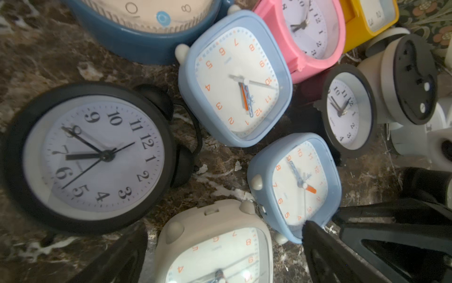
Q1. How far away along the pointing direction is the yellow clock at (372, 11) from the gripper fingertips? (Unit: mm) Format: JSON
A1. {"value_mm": 222}

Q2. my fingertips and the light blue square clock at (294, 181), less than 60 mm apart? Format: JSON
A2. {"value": false}

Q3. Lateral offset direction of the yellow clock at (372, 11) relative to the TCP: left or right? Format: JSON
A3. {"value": "right"}

